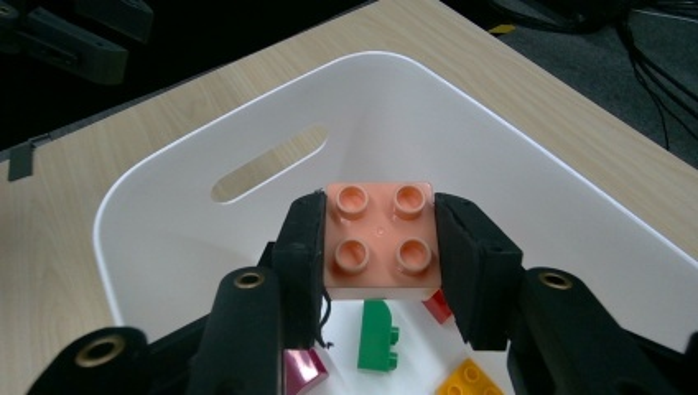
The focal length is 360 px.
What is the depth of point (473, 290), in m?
0.074
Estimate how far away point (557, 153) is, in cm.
34.3
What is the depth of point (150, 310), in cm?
15.3
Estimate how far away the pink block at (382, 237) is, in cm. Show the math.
Physical span ≈ 3.5 cm
Endpoints: (382, 183), (382, 297)
Span in the image = 297 − 183 = 114 px
Depth = focal length × physical span ÷ span in the image = 360 × 3.5 ÷ 114 = 11.1 cm
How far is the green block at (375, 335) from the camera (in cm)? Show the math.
Physical span ≈ 2.5 cm
Endpoints: (361, 334), (397, 337)
Span in the image = √((397 − 361)² + (337 − 334)²) = 36 px
Depth = focal length × physical span ÷ span in the image = 360 × 2.5 ÷ 36 = 25.0 cm
